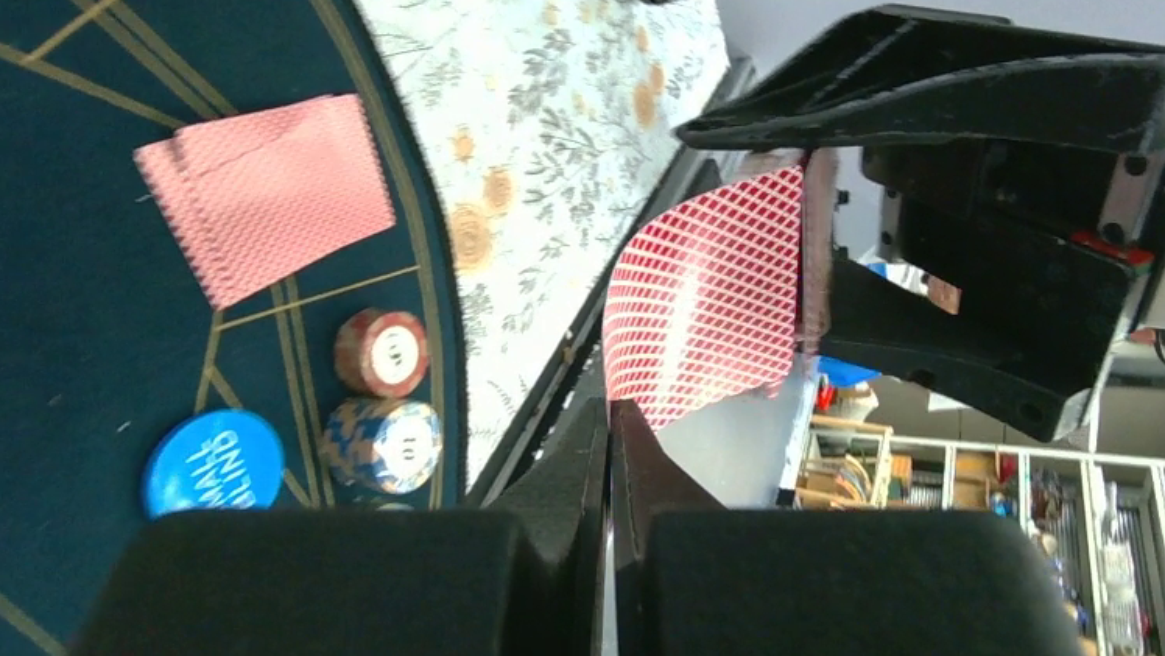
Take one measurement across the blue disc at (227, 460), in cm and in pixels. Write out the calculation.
Physical size ≈ 4.8 cm
Edges: (145, 468), (283, 455)
Size in the image = sqrt((283 - 145)^2 + (468 - 455)^2) = 139 px
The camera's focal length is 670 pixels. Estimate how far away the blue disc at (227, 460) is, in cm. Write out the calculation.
Depth = focal length * physical size / size in the image = 670 * 4.8 / 139 = 23.1 cm
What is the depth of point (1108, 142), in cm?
15.6
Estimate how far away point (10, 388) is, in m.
0.199
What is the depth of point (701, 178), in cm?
67.7
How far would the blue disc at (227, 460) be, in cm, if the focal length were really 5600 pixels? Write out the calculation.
Depth = focal length * physical size / size in the image = 5600 * 4.8 / 139 = 193.4 cm
